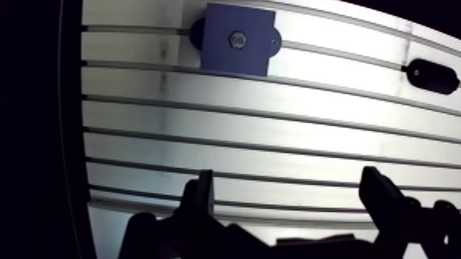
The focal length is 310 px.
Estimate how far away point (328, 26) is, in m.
0.377
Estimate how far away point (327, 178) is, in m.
0.464
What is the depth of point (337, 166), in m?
0.457
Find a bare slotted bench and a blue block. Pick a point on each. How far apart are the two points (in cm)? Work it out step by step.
Bare slotted bench: pixel (297, 131), depth ≈ 43.3 cm
Blue block: pixel (216, 55), depth ≈ 32.2 cm
Difference in the image plane ≈ 13.5 cm
Depth difference = 43.3 - 32.2 = 11.1 cm
Distance = √(difference in the image plane² + depth difference²) = √(13.5² + 11.1²) = 17.5 cm
